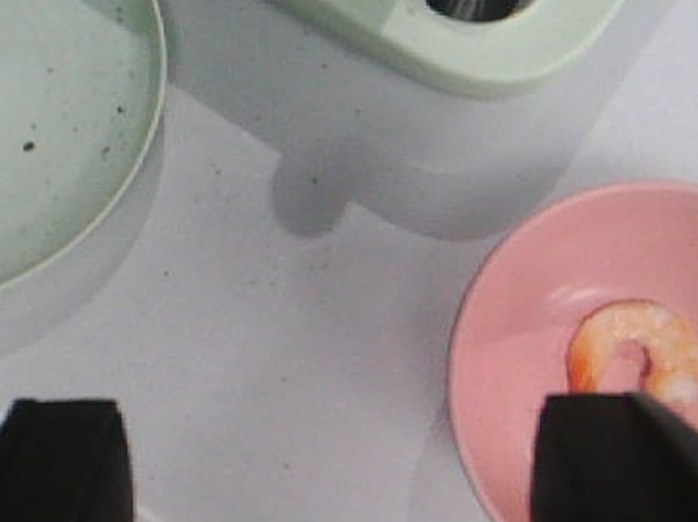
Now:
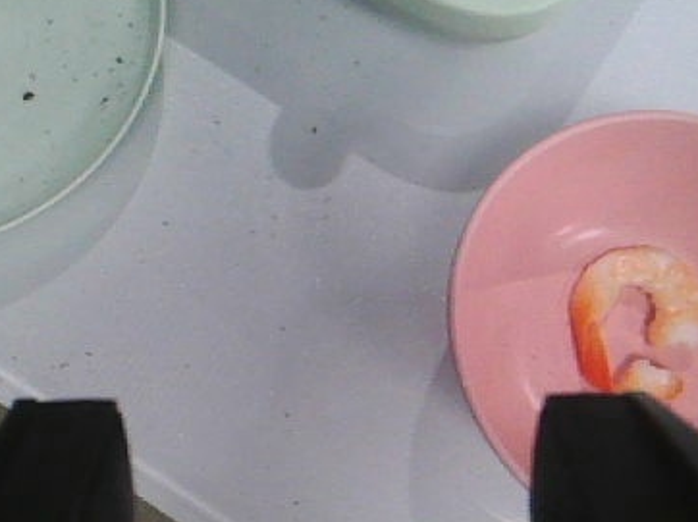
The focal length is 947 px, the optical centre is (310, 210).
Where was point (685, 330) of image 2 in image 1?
[680, 385]
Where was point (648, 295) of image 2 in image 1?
[645, 350]
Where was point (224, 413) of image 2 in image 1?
[226, 465]
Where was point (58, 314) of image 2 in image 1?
[62, 367]
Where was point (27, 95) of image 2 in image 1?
[28, 145]
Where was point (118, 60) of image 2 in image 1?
[119, 110]
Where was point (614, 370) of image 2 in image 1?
hidden
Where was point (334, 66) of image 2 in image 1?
[334, 114]
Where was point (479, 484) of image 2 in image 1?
out of view
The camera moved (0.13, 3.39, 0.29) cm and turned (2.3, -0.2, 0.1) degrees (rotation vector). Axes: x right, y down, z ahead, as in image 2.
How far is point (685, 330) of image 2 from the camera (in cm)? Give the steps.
In image 1: (680, 385)
Lens distortion: small
With the camera's turn undone = (680, 385) rotated by (-2.3, 0.2, -0.1) degrees = (687, 424)
Shift in y = 424 - 330 = 94 px
Pixels from centre = 424 - 210 = 214 px
Depth = (focal length × move down - pixels from centre × move ahead) / shift = (947 × 3.39 - 214 × 0.29) / 94 = (3210.33 - 62.06) / 94 = 3148.27 / 94 = 33.5 cm
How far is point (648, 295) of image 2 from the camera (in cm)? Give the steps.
In image 1: (645, 350)
Lens distortion: small
With the camera's turn undone = (645, 350) rotated by (-2.3, 0.2, -0.1) degrees = (651, 389)
Shift in y = 389 - 295 = 94 px
Pixels from centre = 389 - 210 = 179 px
Depth = (focal length × move down - pixels from centre × move ahead) / shift = (947 × 3.39 - 179 × 0.29) / 94 = (3210.33 - 51.91) / 94 = 3158.42 / 94 = 33.6 cm
